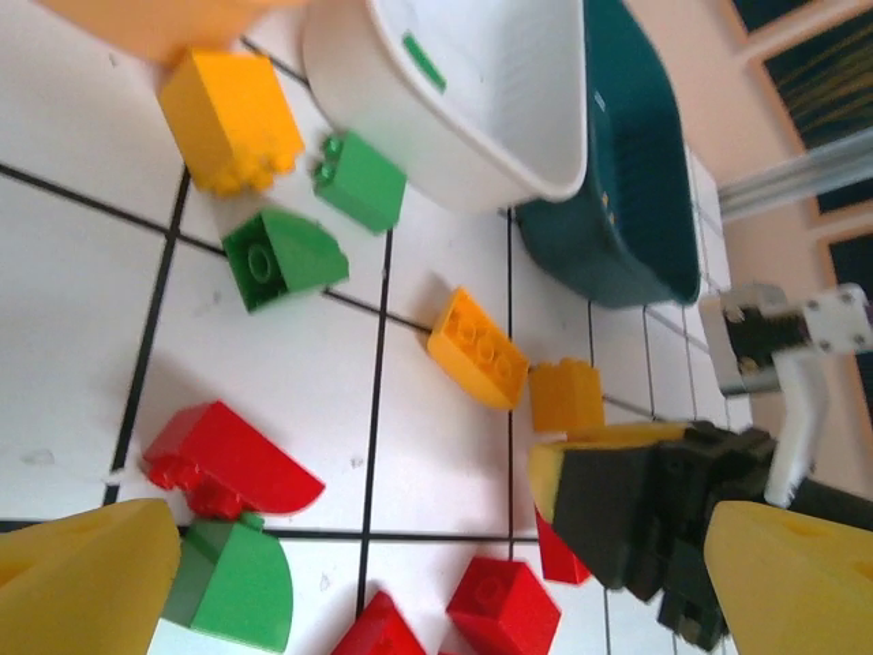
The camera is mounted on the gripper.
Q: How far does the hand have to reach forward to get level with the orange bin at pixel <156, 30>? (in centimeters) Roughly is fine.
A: about 13 cm
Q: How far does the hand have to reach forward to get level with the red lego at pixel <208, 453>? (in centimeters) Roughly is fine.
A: about 5 cm
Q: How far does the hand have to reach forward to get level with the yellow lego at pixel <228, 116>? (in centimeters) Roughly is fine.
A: about 13 cm
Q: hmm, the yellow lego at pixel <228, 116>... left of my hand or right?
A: left
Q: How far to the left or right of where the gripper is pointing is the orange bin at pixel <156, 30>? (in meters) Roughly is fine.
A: left 0.09 m
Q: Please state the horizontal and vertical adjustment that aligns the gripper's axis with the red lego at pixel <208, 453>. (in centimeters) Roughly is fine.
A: left 7 cm and down 3 cm
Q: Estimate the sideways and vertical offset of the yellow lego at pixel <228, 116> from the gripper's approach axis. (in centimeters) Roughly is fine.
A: left 7 cm and up 6 cm
